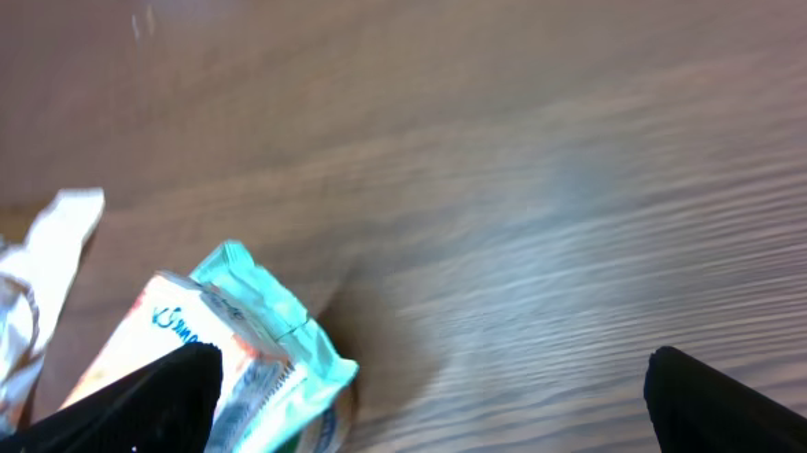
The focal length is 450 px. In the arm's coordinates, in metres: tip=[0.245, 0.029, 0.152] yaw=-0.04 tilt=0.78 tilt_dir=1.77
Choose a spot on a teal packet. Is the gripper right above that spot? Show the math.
Teal packet: at (249, 290)
Spot straight below the gripper: (501, 359)
Offset right in the picture: about -0.090 m
Offset up in the picture: about 0.026 m
Picture right, in the arm's axes = (cos(yaw), sin(yaw)) = (cos(-0.04), sin(-0.04)) = (0.999, -0.040)
Picture up, in the arm's axes = (-sin(yaw), cos(yaw)) = (0.040, 0.999)
Move = offset right * picture right + offset up * picture up = -0.090 * (0.999, -0.040) + 0.026 * (0.040, 0.999) = (-0.089, 0.030) m
Target = tip + move = (0.245, 0.029) + (-0.089, 0.030) = (0.156, 0.059) m
Distance to move = sqrt((-0.089)^2 + 0.030^2) = 0.094 m
Lined up (within 0.02 m)? 0.094 >= 0.02, so no
